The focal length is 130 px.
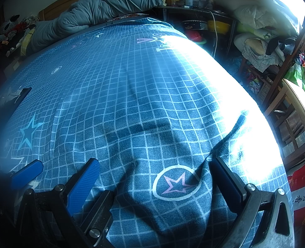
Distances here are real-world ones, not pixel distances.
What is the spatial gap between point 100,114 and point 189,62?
0.159 m

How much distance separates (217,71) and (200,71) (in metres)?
0.035

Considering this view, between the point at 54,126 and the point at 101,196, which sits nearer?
the point at 101,196

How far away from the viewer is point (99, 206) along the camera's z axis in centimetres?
6.6

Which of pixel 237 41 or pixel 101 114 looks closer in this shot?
pixel 101 114

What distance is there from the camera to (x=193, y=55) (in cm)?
20.8

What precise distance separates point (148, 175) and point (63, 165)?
0.086m

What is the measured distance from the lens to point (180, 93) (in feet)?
0.483

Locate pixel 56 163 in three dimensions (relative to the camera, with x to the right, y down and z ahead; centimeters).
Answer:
(-10.1, 4.1, 10.2)

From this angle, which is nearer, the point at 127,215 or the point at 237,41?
the point at 127,215

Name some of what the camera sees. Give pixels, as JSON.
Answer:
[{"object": "wooden chair", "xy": [297, 108]}]

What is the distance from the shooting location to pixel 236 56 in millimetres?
997

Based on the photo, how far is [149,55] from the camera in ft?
0.707

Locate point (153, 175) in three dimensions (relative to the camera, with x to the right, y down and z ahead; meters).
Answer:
(0.001, 0.040, 0.094)

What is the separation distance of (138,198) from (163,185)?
22 millimetres

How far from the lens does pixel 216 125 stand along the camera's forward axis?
0.115 metres

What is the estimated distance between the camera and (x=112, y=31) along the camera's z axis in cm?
43.5

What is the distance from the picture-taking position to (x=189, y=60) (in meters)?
0.195
